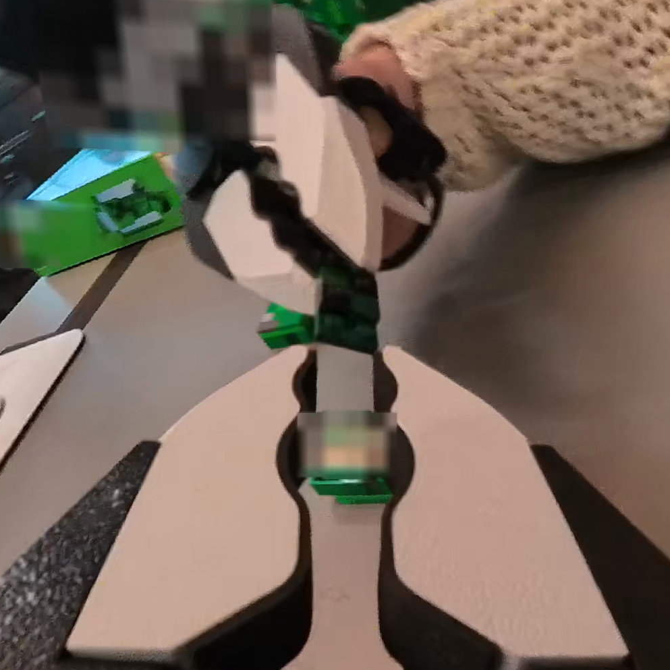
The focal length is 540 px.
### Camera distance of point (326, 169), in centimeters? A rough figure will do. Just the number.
16

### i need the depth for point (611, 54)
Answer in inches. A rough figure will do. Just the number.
11

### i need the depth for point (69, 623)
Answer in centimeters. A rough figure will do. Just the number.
6

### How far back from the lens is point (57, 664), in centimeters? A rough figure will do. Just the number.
6

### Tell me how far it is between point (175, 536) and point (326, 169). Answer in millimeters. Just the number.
114

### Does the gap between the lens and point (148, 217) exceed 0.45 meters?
Yes

